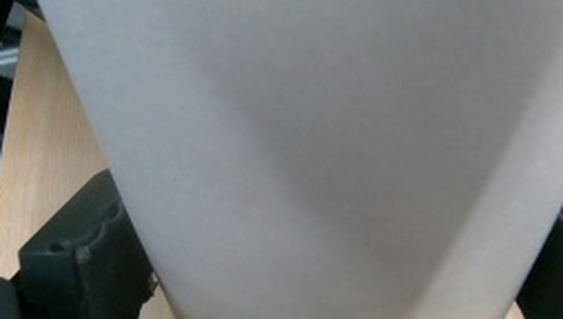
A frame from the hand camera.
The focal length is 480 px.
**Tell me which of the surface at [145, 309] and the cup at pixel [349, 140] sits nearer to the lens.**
the cup at pixel [349, 140]

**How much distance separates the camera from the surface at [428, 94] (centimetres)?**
4.2 cm

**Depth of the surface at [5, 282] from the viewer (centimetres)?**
6.6 cm

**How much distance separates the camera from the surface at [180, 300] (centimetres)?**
7.4 cm

